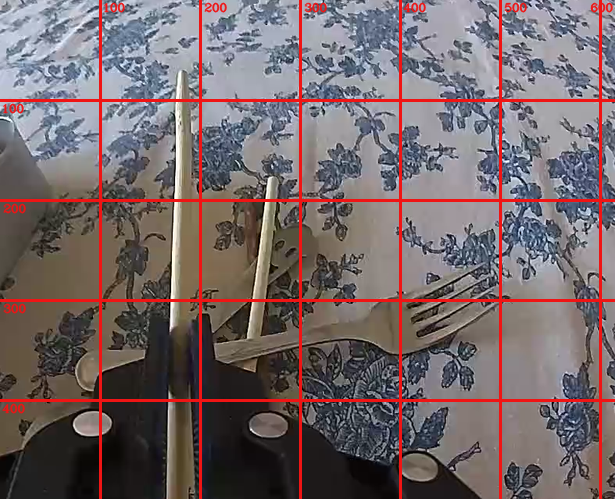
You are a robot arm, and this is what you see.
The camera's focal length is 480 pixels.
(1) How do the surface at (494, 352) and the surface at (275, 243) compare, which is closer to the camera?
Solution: the surface at (494, 352)
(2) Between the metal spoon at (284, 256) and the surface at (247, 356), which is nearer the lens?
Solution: the surface at (247, 356)
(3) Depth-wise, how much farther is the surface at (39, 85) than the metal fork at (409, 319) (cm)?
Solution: approximately 14.4 centimeters
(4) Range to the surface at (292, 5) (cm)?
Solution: approximately 40.5 centimeters
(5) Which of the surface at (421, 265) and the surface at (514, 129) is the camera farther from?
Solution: the surface at (514, 129)
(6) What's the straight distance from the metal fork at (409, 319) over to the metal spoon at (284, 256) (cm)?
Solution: approximately 6.7 centimeters
